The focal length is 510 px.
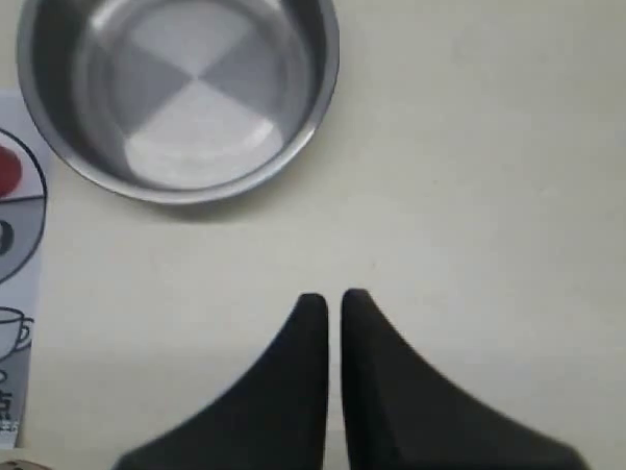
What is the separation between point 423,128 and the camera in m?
0.335

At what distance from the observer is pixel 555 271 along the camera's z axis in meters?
0.327

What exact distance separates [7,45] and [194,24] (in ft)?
0.396

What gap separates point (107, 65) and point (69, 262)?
0.420 feet

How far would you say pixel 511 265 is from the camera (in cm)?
32.7

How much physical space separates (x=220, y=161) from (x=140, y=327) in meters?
0.113

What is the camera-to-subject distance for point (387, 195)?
12.97 inches

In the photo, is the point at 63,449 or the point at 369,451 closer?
the point at 369,451

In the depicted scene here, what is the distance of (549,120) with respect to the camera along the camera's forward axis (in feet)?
1.110

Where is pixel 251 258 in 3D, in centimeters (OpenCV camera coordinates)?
(-3.8, 1.5, 32.2)

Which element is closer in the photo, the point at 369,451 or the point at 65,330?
the point at 369,451

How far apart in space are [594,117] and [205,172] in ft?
0.845

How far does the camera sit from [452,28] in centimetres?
34.2

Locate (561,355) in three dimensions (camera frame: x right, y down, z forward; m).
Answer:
(0.152, 0.074, 0.320)

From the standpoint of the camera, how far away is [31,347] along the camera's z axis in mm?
311

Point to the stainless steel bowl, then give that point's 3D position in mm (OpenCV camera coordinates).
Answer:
[178, 75], at (-88, -104, 332)

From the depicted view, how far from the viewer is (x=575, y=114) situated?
33.9 centimetres

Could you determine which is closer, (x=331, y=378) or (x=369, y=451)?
(x=369, y=451)
